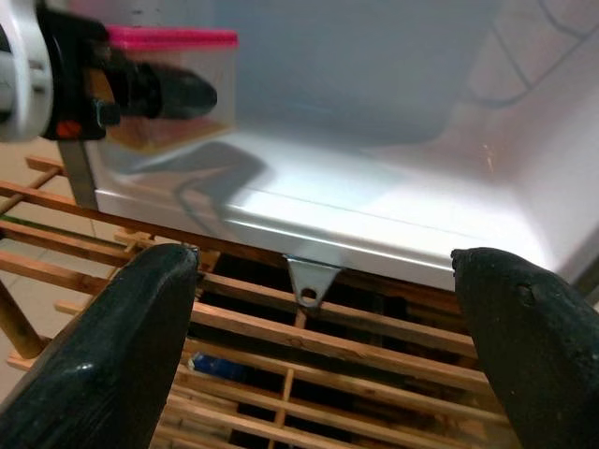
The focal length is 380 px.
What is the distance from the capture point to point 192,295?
9.3 centimetres

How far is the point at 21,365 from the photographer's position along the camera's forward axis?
0.401 meters

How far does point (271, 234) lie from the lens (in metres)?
0.298

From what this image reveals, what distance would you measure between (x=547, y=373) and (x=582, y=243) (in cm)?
24.3

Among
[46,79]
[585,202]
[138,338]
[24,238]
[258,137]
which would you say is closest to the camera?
[138,338]

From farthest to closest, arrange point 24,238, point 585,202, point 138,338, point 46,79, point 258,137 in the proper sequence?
point 258,137
point 24,238
point 585,202
point 46,79
point 138,338

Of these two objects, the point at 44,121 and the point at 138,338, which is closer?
the point at 138,338

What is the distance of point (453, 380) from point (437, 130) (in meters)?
0.258

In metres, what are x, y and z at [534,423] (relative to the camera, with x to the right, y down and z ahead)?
(0.043, 0.037, 0.069)

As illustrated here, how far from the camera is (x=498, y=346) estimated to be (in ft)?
0.261

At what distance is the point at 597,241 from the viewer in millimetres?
249

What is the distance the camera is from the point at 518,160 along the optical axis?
0.357 m

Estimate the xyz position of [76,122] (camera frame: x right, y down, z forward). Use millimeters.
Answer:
(-113, -50, 192)

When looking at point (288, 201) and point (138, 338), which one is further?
point (288, 201)

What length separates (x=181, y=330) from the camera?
8.6 cm

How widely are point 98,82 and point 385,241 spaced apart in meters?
0.209

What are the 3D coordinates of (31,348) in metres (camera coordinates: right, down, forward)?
(-0.282, 0.136, 0.401)

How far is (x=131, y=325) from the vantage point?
0.204 feet

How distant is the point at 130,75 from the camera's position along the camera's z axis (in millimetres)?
194

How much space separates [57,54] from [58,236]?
0.183 metres

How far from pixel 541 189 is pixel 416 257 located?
126 mm

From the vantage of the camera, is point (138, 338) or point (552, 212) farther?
point (552, 212)

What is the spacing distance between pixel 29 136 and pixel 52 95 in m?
0.022
